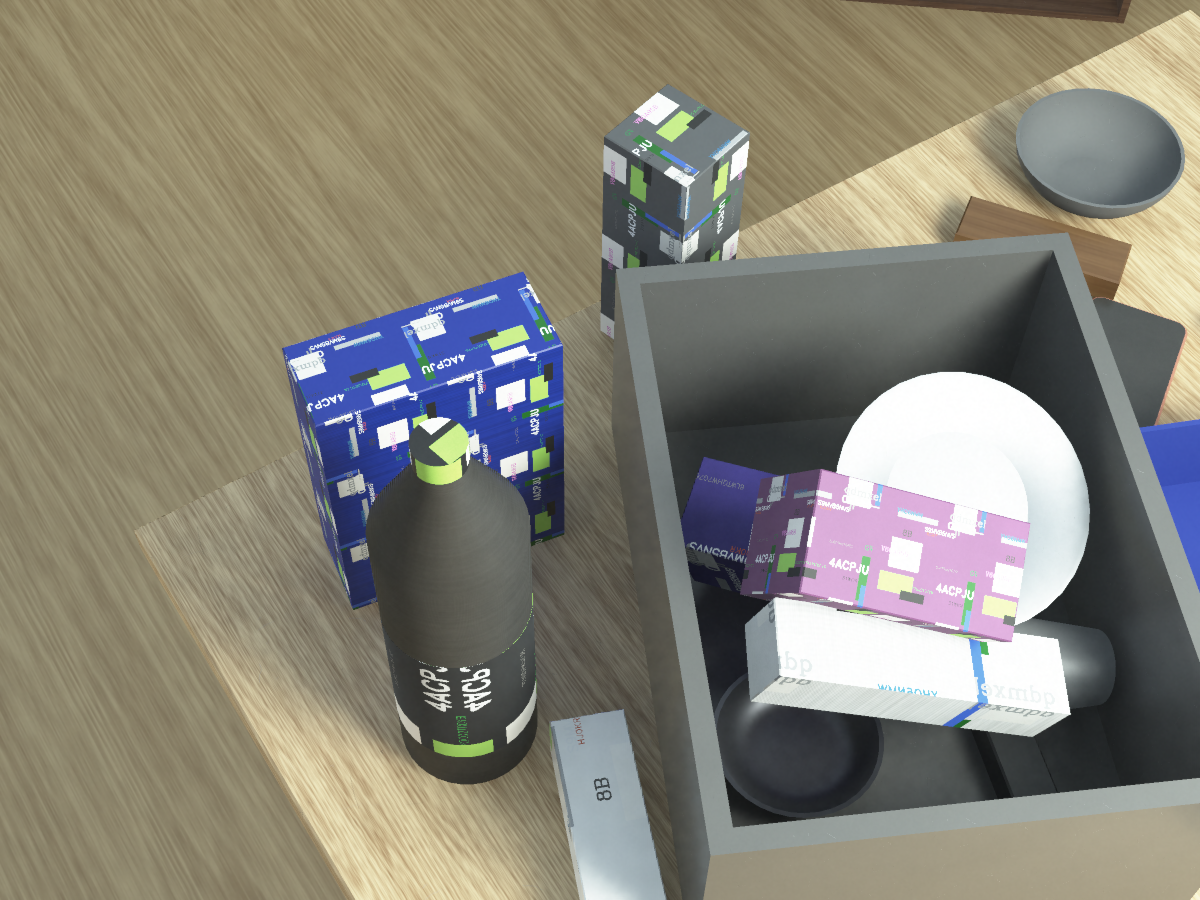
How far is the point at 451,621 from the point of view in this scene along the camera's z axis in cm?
92.4

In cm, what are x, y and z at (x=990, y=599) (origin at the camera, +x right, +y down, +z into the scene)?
(21.6, 8.3, 95.9)

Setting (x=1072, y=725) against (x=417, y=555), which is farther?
(x=1072, y=725)

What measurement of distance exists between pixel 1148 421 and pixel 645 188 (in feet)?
1.35

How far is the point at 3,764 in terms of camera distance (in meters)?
2.04

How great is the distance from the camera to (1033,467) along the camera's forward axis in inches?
42.36

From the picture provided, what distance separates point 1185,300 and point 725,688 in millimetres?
498

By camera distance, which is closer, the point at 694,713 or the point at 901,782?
the point at 694,713

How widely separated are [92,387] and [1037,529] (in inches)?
63.68

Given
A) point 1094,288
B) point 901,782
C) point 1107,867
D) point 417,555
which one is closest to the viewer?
point 417,555

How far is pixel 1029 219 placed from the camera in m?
1.34

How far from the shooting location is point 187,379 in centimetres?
237.2

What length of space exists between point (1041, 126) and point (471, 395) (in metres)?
0.62

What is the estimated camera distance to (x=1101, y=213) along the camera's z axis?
52.66 inches

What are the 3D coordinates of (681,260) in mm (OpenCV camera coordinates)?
(55, -128, 1173)

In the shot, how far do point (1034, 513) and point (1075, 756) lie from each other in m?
0.16

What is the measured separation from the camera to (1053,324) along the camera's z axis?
1.14m

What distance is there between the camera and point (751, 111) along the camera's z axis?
2.69 m

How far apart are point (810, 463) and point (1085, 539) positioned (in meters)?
0.23

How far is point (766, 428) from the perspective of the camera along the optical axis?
125.3cm

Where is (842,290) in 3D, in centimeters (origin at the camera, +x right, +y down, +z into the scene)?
(16.0, -10.5, 114.1)

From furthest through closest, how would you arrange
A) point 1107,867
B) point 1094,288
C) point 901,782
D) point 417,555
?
point 1094,288 > point 901,782 > point 1107,867 > point 417,555
